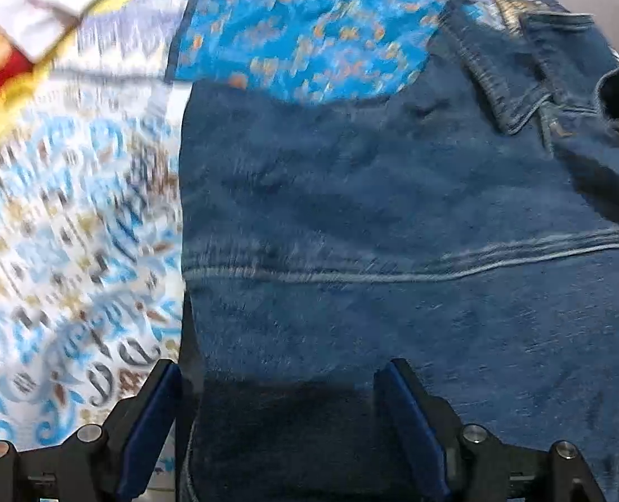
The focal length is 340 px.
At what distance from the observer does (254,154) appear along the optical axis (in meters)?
0.146

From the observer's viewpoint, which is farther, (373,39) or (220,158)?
(373,39)

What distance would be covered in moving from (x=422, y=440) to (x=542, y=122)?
0.713 feet

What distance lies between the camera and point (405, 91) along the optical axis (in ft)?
0.615

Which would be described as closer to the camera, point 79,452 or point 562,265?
point 79,452

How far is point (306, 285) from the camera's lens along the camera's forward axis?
0.131 metres

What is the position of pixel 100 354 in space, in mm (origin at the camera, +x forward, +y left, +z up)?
(119, 86, -42)

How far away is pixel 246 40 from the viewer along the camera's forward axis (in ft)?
0.695

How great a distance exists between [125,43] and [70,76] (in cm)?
5.0

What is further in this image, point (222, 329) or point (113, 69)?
point (113, 69)

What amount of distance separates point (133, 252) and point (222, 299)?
0.055 m

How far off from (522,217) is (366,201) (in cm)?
8.6

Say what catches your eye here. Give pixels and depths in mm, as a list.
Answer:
- denim jacket (394, 230): 149 mm
- bed (304, 40): 223 mm

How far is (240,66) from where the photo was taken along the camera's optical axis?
0.208 metres

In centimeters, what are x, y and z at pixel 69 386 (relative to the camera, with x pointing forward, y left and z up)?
(10.5, 9.6, -5.3)

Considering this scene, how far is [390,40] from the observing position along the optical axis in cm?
22.5

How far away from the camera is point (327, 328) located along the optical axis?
0.127 m

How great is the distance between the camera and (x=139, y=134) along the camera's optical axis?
162 mm
